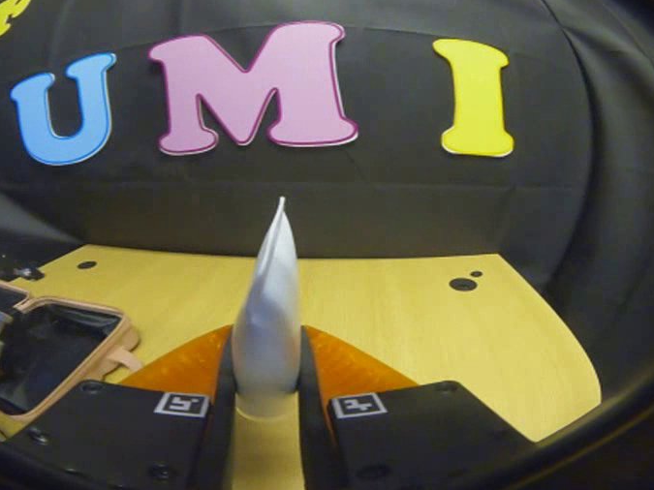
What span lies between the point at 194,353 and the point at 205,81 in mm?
531

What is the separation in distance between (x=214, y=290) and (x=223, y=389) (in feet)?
1.556

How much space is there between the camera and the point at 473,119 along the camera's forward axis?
48.9cm

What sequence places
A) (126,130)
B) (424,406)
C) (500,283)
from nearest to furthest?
(424,406) < (126,130) < (500,283)

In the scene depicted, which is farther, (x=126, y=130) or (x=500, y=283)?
(x=500, y=283)

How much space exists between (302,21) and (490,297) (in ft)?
2.278

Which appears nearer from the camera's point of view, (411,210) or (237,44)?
(237,44)

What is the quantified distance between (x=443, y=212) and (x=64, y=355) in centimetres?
75.2

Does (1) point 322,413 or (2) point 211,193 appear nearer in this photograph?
(1) point 322,413

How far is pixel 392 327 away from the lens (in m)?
0.438

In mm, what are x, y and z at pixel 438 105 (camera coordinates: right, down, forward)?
(238, -297, 476)

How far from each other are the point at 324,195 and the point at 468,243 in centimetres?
39.0

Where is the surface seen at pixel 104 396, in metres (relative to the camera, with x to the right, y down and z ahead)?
(-0.062, 0.055, 0.055)

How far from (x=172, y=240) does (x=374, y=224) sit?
1.512ft

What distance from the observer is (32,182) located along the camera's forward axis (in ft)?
1.412

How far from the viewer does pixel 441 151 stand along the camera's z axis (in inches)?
20.87

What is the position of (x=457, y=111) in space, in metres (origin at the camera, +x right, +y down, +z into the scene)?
(0.285, -0.289, 0.482)

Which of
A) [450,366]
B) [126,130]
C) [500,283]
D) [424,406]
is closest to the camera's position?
[424,406]

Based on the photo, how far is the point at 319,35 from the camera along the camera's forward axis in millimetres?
392

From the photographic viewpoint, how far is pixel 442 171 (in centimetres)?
55.6

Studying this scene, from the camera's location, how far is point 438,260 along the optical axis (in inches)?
25.89

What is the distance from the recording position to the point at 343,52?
1.362 ft

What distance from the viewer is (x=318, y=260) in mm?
659
